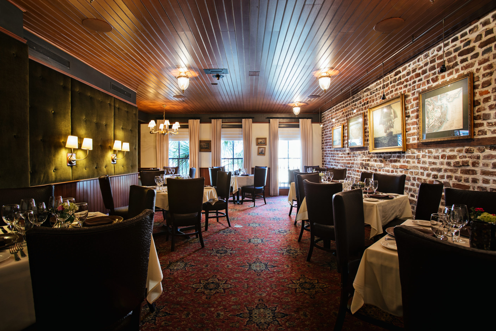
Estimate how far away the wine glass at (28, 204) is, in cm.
150.9
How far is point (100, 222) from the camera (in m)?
1.812
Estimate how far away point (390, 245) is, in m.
1.338
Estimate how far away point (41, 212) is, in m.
1.369
